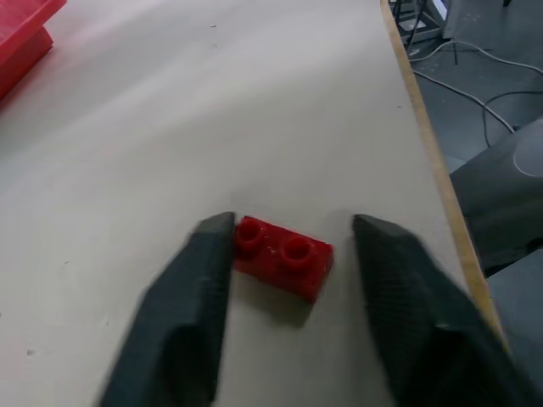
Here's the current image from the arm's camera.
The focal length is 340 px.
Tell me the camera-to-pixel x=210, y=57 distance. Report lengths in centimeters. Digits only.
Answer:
19.8
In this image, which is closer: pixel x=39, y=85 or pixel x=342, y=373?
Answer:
pixel x=342, y=373
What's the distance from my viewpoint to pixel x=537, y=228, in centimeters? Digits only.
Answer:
28.9
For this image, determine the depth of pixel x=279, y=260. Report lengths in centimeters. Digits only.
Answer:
9.4
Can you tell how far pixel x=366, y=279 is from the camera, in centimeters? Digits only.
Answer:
9.3
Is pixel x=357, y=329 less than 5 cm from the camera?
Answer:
nope
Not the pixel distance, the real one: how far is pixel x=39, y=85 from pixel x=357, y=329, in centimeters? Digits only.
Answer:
26.9
